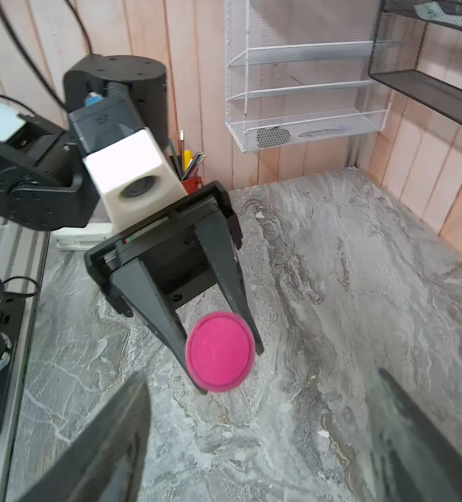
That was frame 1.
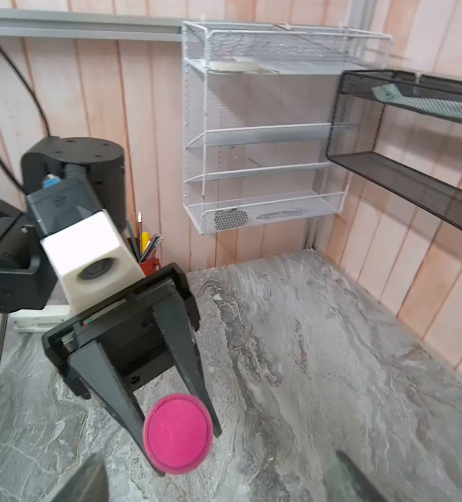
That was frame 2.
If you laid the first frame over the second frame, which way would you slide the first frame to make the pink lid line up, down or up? Down
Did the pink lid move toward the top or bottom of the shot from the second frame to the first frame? Top
